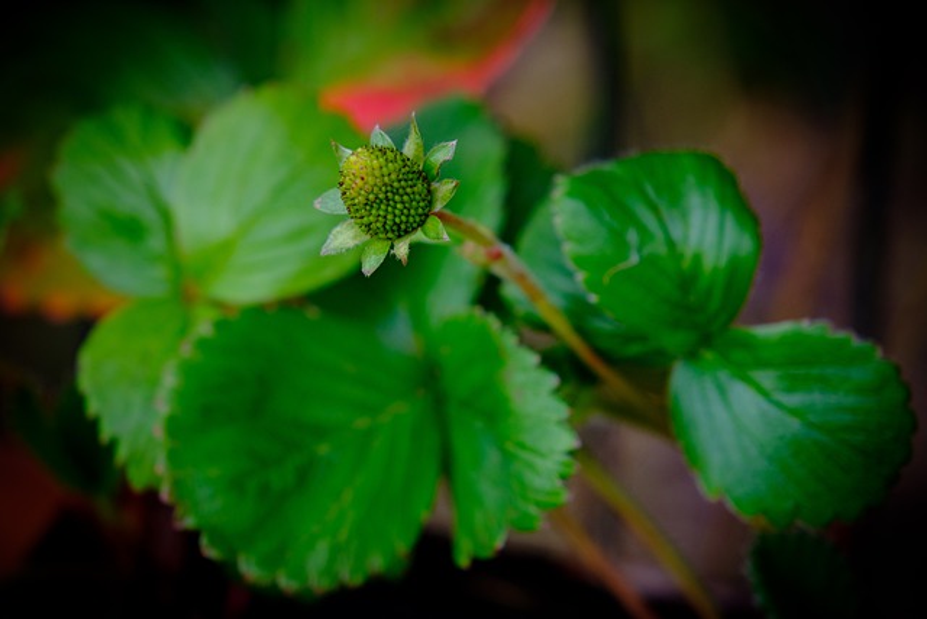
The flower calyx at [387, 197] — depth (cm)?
Somewhere near 12 centimeters.
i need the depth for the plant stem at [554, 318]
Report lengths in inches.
It's roughly 6 inches from the lens.
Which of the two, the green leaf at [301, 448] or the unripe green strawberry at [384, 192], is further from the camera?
The green leaf is deeper.
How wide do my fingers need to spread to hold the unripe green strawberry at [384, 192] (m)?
That'd be about 0.01 meters.
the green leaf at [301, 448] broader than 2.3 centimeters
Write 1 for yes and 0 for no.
1
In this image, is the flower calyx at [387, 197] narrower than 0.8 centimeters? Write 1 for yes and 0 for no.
0
